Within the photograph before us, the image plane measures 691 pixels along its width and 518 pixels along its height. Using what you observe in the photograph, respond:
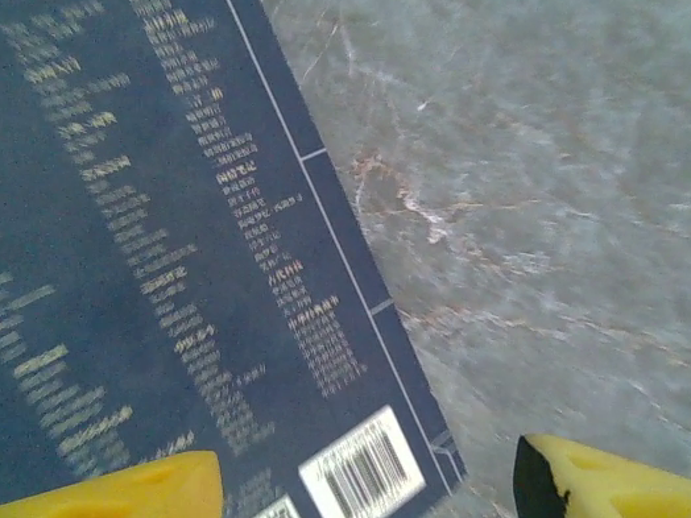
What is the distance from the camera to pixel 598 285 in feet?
0.641

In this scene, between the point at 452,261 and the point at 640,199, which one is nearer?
the point at 452,261

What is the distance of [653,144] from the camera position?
0.663ft

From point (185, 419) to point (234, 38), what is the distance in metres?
0.100

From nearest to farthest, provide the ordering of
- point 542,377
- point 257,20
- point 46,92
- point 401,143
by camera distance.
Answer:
point 46,92, point 257,20, point 401,143, point 542,377

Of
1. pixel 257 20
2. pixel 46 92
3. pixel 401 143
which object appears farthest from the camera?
pixel 401 143

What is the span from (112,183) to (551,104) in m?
0.148

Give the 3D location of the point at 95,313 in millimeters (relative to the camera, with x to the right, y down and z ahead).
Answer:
(-60, 13, 125)

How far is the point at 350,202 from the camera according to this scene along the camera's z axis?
0.530 feet

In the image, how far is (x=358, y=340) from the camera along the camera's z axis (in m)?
0.153

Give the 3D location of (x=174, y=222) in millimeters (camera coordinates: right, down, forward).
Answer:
(-43, -9, 132)

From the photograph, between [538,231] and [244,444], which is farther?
[538,231]

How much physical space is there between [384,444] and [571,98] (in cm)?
13.9

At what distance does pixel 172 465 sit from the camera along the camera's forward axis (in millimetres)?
82

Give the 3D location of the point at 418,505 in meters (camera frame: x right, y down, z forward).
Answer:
(0.023, 0.078, 0.162)

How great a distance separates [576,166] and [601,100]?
0.028m

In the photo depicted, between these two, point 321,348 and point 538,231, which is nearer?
point 321,348

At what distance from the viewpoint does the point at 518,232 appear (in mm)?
182

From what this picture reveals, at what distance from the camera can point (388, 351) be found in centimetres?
15.8

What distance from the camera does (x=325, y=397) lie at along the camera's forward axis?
0.488 ft

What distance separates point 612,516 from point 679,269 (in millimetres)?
186

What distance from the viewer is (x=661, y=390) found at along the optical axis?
0.209 m

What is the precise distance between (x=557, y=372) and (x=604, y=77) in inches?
4.43
